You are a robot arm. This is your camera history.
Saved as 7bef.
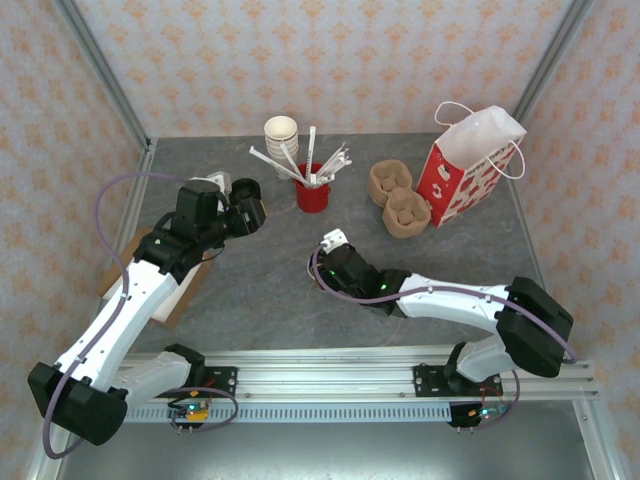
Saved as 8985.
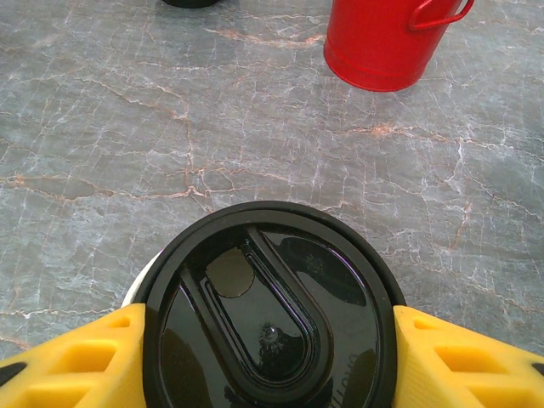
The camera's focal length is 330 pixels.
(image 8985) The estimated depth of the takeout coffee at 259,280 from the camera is 10 centimetres.
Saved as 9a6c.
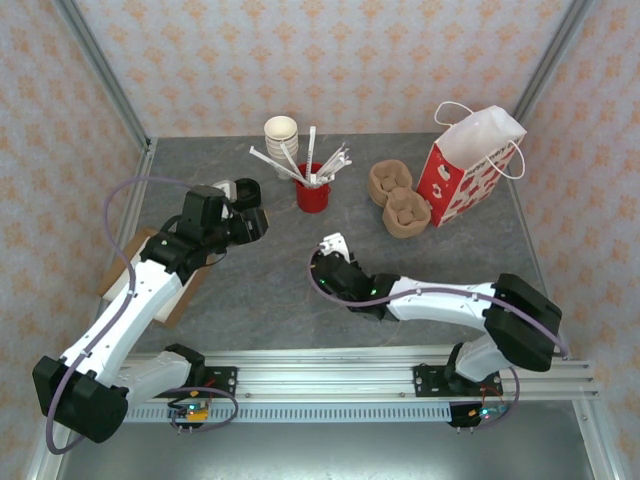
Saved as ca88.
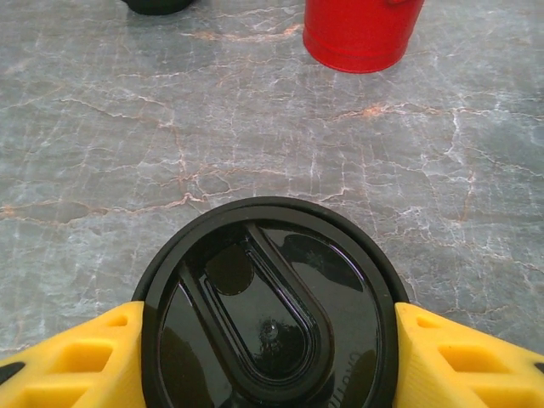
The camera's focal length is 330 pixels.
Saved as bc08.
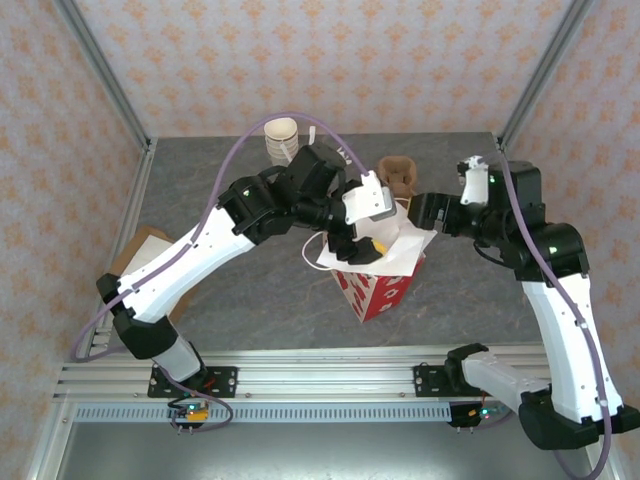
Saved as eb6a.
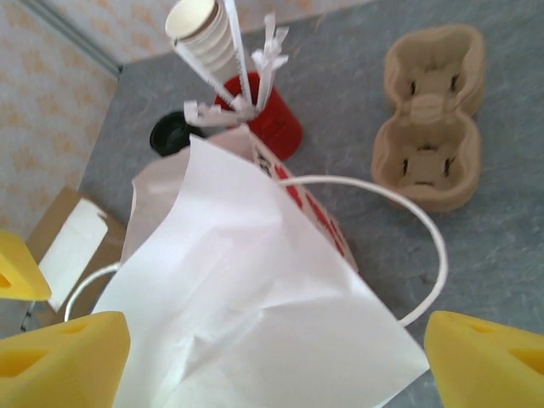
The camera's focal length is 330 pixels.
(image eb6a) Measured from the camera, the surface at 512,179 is 39 centimetres away.
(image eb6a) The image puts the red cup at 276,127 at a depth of 47 centimetres.
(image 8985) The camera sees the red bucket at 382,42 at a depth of 24 centimetres.
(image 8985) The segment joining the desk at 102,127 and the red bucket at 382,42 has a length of 22 centimetres.
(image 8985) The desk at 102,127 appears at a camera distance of 26 centimetres.
